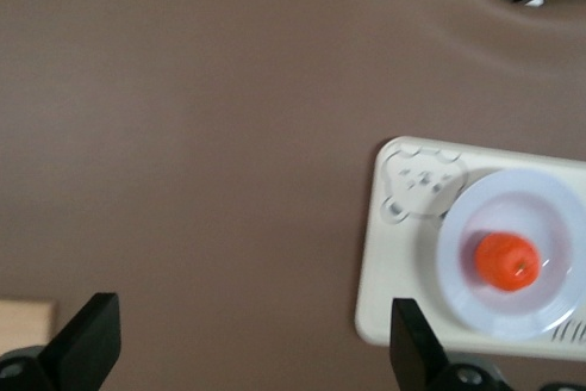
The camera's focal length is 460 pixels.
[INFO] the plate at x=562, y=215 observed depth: 0.63 m.
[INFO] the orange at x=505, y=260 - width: 0.08 m.
